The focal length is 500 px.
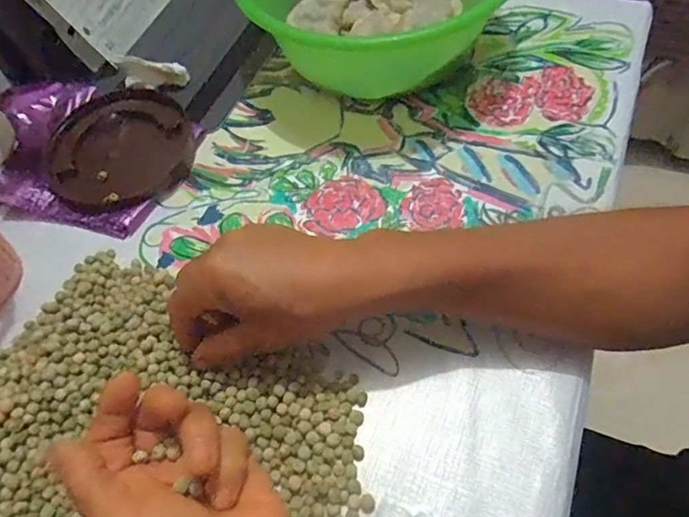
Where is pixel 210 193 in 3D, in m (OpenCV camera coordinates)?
(-0.108, -0.052, 0.398)

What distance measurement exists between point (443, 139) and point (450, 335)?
171mm

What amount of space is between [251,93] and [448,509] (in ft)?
1.221

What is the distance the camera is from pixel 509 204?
14.47 inches

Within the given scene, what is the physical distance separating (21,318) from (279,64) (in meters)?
0.307

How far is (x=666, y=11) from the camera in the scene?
32.64 inches

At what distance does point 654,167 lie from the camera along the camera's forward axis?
1109mm

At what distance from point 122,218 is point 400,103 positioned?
0.246 meters

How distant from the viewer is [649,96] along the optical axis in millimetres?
965

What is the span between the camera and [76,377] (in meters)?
0.306

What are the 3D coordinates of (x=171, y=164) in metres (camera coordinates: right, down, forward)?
(-0.141, -0.077, 0.405)

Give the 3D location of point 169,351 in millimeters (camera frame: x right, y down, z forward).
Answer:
(-111, 59, 315)

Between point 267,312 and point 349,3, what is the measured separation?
1.152ft

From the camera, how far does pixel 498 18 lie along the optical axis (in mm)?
475

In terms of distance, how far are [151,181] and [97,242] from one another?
2.49 inches

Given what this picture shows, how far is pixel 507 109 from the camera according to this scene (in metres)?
0.416

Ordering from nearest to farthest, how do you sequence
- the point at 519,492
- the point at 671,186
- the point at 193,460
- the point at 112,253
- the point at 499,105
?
the point at 193,460, the point at 519,492, the point at 112,253, the point at 499,105, the point at 671,186

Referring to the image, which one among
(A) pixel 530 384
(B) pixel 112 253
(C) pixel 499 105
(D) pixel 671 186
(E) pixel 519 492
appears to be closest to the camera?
(E) pixel 519 492

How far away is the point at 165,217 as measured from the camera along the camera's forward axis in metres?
0.388

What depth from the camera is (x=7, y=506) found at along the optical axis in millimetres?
273

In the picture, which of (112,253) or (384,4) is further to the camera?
(384,4)

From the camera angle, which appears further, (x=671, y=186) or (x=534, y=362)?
(x=671, y=186)
